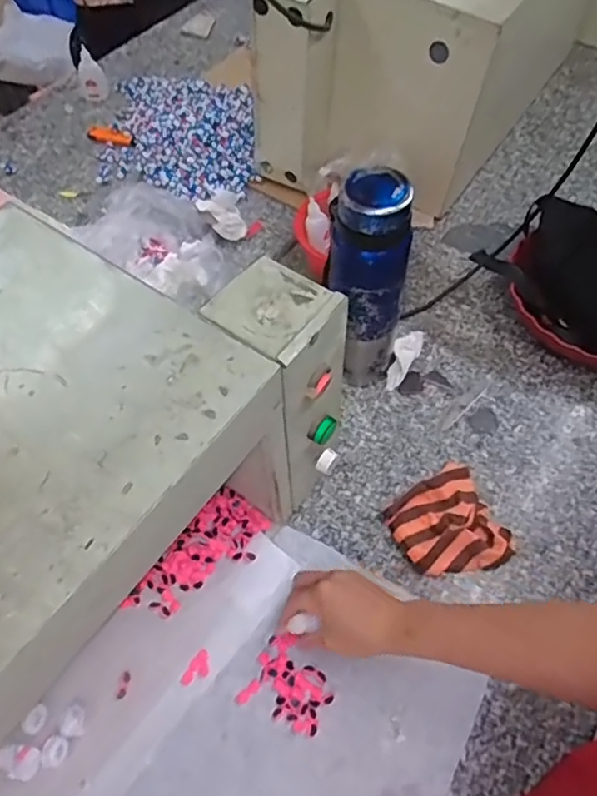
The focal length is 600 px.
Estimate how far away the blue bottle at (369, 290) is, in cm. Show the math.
Edges: (378, 166), (360, 387)
Physical size ≈ 24.3 cm
Apparent size = √((378 − 360)² + (387 − 166)²) = 222 px
Depth = focal length × physical size / apparent size = 600 × 24.3 / 222 = 65.7 cm
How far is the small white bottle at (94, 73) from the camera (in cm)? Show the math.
Edges: (83, 45), (106, 98)
Physical size ≈ 10.1 cm
Apparent size = √((106 − 83)² + (98 − 45)²) = 58 px
Depth = focal length × physical size / apparent size = 600 × 10.1 / 58 = 104.5 cm
